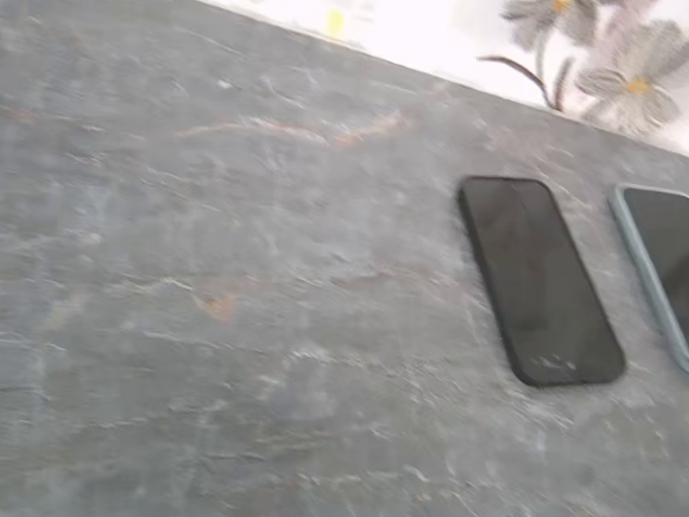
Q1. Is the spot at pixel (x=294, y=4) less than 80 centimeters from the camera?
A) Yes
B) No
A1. A

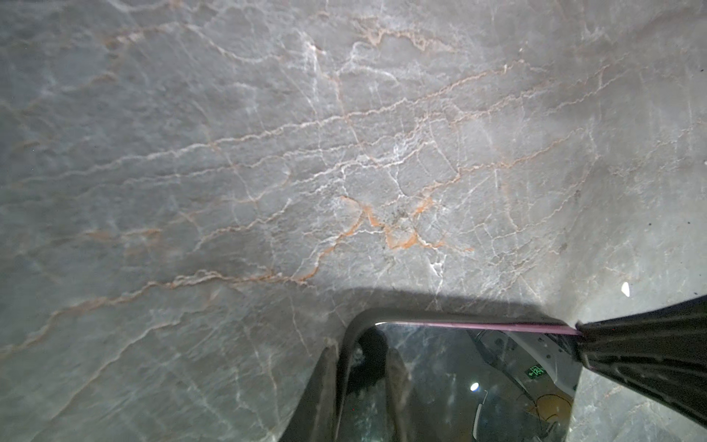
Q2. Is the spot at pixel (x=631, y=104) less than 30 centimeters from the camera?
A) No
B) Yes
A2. B

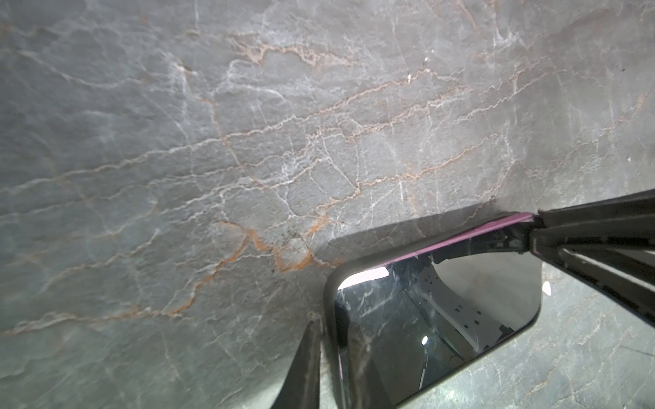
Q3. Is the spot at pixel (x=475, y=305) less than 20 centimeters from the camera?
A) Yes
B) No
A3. A

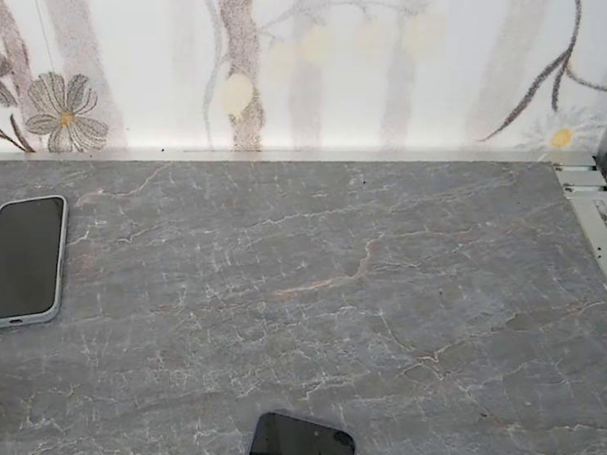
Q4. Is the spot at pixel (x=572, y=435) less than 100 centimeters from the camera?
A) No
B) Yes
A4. B

